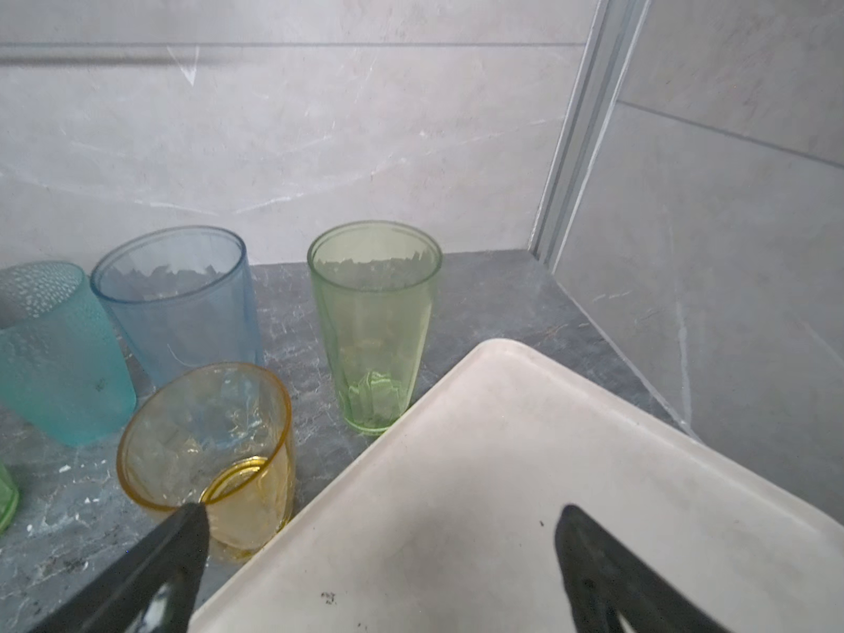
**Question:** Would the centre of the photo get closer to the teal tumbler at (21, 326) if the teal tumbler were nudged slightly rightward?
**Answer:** Yes

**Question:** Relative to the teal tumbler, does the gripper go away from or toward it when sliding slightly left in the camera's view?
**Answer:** Toward

